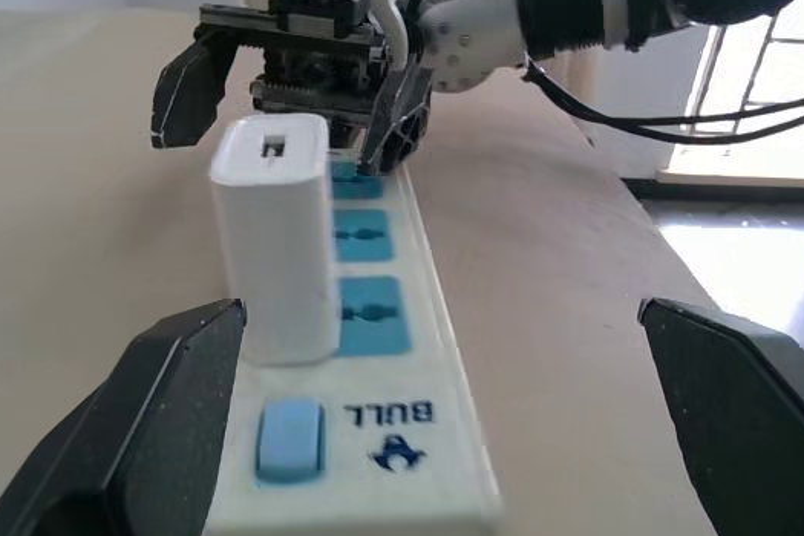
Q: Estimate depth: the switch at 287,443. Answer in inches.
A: 4.6
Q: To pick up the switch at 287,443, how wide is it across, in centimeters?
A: 1.3
